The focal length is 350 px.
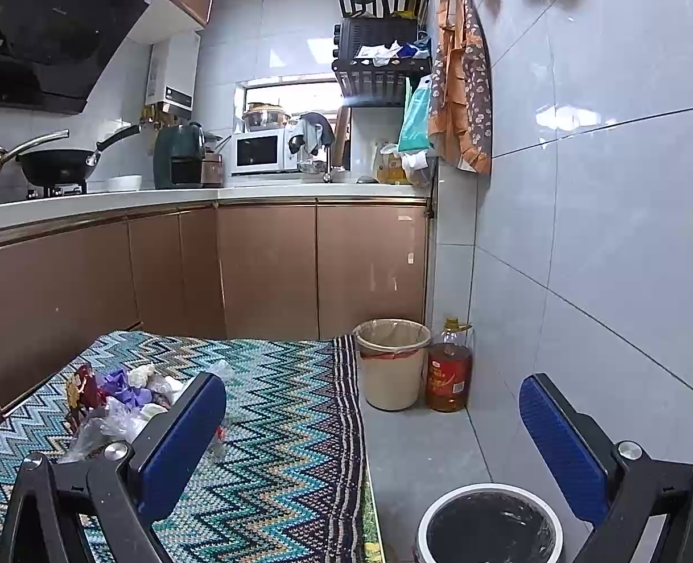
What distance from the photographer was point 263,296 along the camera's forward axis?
1.518 meters

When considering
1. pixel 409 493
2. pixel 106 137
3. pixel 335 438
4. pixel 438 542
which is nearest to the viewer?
pixel 335 438

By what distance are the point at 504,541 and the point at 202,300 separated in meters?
1.308

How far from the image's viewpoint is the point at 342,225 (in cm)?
140.5

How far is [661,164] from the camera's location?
0.270 m

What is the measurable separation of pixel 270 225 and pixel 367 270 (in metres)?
0.447

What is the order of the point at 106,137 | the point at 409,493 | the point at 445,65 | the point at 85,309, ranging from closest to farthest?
the point at 85,309 → the point at 409,493 → the point at 445,65 → the point at 106,137

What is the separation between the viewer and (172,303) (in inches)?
44.14

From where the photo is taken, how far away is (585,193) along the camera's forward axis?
0.464 m

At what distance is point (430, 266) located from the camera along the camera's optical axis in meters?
1.336

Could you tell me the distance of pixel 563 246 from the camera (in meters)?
0.549

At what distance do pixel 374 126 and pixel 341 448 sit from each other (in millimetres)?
1788

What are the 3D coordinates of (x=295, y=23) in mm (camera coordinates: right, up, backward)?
(-352, 1597, -1730)

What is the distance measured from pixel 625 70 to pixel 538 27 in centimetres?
34.3

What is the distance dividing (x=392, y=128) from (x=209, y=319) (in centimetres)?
137.4

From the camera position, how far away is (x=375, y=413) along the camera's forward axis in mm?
1218

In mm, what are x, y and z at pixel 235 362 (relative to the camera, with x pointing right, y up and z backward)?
(-209, -151, -624)

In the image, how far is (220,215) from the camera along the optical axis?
1448mm

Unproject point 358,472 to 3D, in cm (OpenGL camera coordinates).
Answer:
(1.0, -22.1, -36.3)

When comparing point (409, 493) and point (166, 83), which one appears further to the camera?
point (166, 83)

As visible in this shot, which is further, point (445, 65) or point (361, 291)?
point (361, 291)

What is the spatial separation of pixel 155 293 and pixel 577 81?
123.1cm

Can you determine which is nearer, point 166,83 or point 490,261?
point 490,261
